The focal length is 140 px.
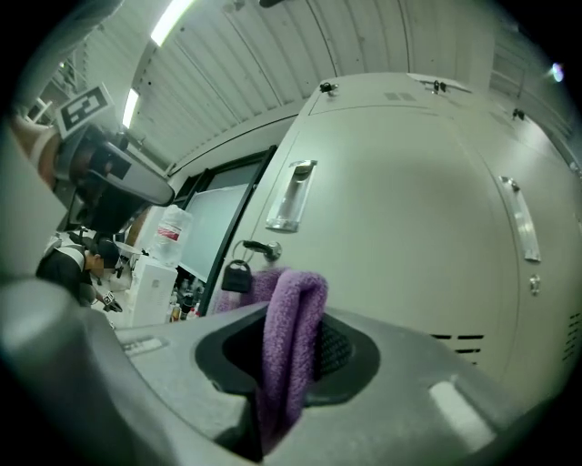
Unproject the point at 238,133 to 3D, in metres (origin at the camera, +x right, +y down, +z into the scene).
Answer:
(-0.761, -1.437, 1.641)

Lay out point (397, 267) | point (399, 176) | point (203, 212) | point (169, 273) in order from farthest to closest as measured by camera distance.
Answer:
point (203, 212) > point (169, 273) > point (399, 176) > point (397, 267)

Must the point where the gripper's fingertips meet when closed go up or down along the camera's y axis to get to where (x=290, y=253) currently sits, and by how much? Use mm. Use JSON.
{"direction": "up", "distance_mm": 34}

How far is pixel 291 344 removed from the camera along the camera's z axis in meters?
0.067

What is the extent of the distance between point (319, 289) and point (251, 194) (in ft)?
4.827

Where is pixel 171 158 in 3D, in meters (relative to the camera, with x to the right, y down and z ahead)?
(-3.277, -2.040, 2.751)

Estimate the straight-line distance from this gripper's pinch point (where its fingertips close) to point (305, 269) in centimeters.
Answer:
3.1

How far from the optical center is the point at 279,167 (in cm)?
20.0

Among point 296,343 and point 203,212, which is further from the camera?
point 203,212

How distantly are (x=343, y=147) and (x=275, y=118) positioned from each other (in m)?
1.766

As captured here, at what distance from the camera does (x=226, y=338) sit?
0.156 ft

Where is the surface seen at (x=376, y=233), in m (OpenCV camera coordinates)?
(0.072, 0.000, 0.107)

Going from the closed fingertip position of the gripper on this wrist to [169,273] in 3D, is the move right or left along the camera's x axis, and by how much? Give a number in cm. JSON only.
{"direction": "left", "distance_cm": 95.7}

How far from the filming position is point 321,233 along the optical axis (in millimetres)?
128

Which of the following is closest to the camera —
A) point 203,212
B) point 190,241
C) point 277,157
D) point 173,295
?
point 277,157

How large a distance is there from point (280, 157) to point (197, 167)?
3.344 m

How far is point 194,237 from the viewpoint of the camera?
5.661 ft

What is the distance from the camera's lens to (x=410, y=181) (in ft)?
0.362

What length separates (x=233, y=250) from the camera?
16.2cm

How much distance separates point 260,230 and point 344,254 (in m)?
0.096

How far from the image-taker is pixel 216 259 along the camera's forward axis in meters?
1.175

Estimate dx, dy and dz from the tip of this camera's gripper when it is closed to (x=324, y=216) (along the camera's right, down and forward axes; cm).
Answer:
(3.9, -7.1, 2.8)

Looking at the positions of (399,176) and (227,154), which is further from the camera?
(227,154)

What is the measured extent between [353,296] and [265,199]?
0.489ft

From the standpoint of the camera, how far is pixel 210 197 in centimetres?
199.3

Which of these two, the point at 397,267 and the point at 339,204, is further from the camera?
the point at 339,204

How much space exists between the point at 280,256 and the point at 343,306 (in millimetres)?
72
